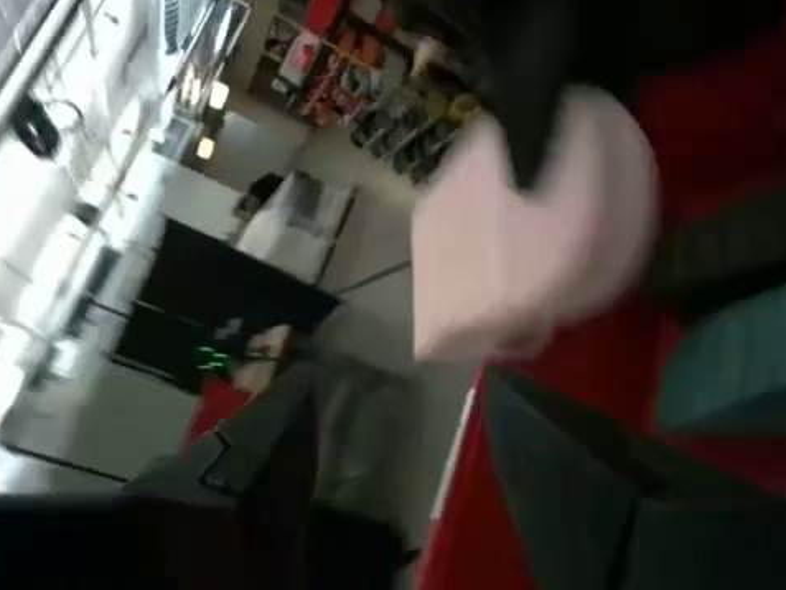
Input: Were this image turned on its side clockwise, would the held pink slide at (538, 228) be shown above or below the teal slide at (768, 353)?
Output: above
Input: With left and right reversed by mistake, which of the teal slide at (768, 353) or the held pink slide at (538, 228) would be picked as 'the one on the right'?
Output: the held pink slide
